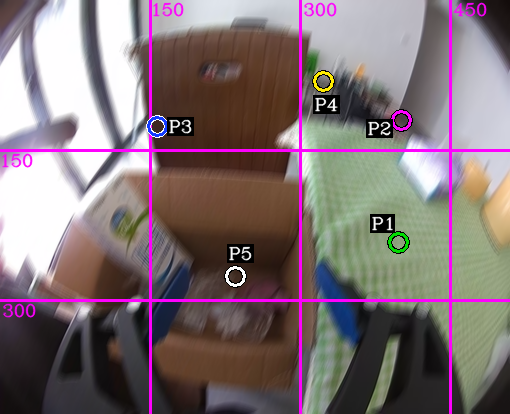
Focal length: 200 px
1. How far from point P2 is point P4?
~89.8 inches
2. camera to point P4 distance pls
~57.8 inches
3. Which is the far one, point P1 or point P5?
point P5
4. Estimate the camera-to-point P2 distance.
~98.2 inches
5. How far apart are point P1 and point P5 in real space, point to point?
~13.2 inches
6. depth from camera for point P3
~17.1 inches
